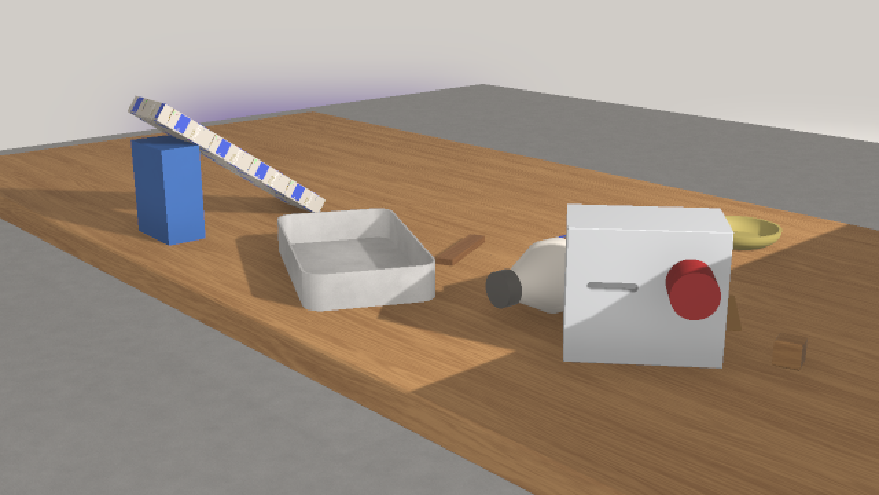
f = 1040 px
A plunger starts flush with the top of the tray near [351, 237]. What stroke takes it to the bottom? 31 millimeters
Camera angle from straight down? 73°
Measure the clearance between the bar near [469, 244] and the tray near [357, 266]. 23 millimeters
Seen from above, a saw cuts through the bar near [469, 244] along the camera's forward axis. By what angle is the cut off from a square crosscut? 66°
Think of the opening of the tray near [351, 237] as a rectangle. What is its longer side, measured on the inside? 194 millimeters
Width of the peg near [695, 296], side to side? 35 millimeters
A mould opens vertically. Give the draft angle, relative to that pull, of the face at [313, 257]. 90°
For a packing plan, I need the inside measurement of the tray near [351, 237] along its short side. 113 millimeters
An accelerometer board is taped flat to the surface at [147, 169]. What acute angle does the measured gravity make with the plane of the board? 0°
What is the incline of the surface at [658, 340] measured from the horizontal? 90°
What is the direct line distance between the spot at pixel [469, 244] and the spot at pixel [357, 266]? 120 millimeters
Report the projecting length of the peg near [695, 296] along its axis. 31 millimeters
